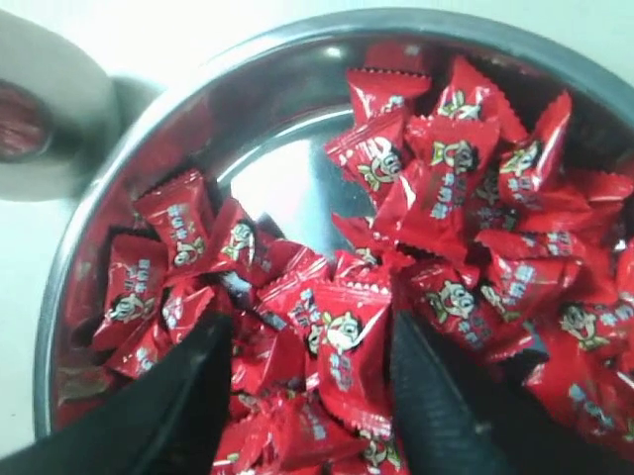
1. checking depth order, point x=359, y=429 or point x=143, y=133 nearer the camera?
Point x=359, y=429
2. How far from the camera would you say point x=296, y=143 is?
7.7 in
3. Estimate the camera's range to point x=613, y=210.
5.5 in
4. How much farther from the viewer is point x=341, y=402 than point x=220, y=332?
2.2 in
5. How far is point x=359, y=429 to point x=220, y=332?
3.0 in
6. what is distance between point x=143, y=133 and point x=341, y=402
4.7 in
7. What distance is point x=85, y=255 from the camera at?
7.4 in
